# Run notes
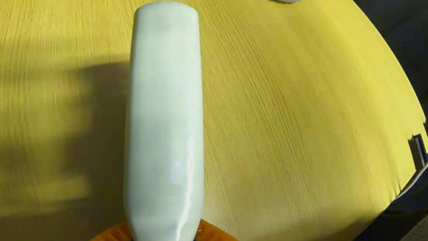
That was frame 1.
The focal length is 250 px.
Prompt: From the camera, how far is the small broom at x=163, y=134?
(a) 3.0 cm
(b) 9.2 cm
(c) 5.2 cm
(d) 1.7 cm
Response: b

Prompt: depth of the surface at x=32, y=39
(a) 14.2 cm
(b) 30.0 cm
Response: a

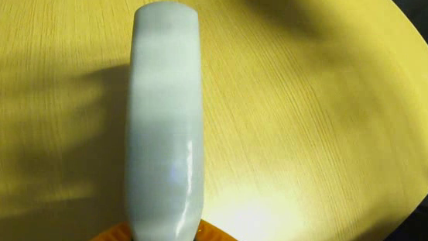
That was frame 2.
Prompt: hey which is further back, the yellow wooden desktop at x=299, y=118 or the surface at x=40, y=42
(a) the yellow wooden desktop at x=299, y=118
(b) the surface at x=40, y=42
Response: a

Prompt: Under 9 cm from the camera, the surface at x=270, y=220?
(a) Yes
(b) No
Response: b

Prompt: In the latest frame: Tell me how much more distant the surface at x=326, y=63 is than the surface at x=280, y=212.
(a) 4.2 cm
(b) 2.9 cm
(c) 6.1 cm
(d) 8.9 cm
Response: c

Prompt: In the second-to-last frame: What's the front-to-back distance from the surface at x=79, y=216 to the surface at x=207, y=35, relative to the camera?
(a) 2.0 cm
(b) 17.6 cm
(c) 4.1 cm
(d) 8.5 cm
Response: d

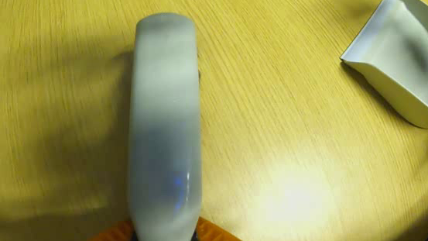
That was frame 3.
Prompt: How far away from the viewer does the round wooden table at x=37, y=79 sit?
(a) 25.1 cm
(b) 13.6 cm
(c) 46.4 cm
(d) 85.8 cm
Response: b

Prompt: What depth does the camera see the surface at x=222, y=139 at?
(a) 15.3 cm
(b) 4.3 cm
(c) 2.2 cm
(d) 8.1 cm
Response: a

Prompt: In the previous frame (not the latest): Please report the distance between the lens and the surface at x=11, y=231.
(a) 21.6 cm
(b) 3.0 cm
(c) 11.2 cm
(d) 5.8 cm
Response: c

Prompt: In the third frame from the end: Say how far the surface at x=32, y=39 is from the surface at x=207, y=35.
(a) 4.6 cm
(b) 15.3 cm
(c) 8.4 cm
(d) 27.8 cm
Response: b

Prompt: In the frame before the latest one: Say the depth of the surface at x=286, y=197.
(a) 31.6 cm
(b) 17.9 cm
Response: b

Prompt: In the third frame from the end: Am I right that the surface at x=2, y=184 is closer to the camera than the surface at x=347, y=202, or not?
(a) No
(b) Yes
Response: b

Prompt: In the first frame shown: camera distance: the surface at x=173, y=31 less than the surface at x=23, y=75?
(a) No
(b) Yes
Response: b

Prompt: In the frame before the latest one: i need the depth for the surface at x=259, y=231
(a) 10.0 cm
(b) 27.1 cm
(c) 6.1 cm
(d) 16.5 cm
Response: d

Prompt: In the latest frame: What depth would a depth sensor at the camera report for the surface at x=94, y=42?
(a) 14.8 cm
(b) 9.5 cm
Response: a

